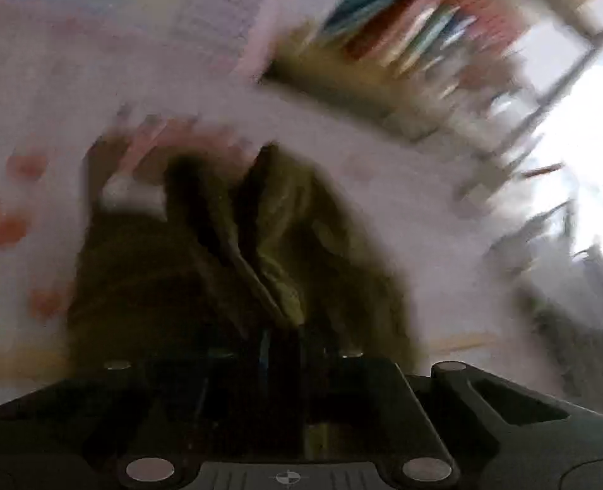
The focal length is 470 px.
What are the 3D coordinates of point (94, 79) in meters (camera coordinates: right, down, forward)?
(-0.167, -0.132, 0.337)

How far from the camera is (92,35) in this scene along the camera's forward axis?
1.182 ft

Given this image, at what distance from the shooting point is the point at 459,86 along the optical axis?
26.58 inches

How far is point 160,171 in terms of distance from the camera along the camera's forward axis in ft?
1.051

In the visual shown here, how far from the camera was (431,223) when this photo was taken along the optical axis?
1.792 feet

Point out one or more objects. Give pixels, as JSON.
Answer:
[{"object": "garment", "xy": [175, 275]}]

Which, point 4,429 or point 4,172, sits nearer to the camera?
point 4,429

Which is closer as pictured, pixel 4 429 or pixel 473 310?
pixel 4 429

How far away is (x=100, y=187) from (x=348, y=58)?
0.455 metres

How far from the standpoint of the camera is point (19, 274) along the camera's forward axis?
20.7 centimetres

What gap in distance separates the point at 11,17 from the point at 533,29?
771 mm

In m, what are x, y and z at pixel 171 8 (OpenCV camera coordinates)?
(-0.123, -0.222, 0.392)

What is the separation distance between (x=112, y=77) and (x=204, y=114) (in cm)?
8.9

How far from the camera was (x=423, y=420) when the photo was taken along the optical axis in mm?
75

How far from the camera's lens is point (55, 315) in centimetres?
20.8

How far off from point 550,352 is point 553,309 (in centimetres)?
6.1

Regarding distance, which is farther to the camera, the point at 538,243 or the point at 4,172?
the point at 538,243

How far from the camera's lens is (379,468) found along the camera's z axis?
0.062 meters
